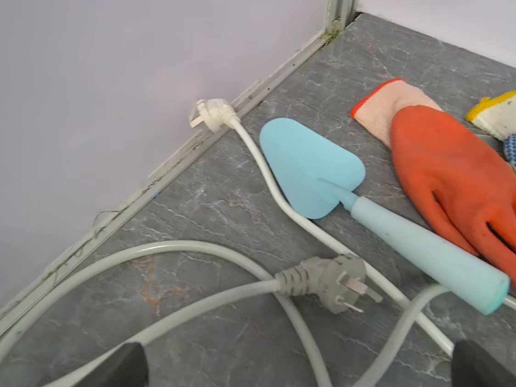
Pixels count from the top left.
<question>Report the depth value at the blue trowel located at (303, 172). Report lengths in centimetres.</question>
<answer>24.8</answer>
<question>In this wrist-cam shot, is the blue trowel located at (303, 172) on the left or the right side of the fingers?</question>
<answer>right</answer>
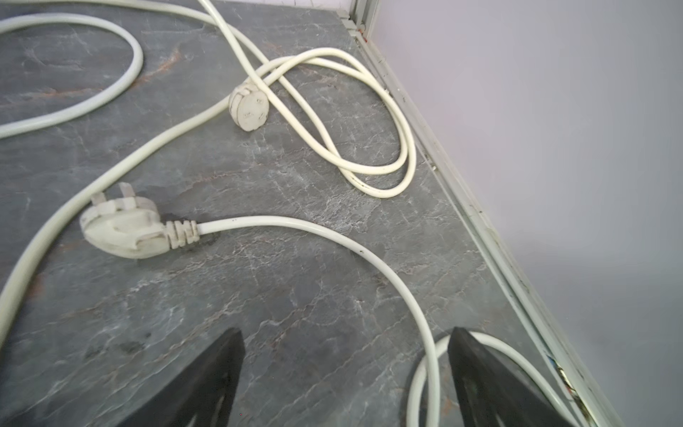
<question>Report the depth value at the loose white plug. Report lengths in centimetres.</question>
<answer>13.5</answer>
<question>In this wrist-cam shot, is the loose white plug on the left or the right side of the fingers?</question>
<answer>left</answer>
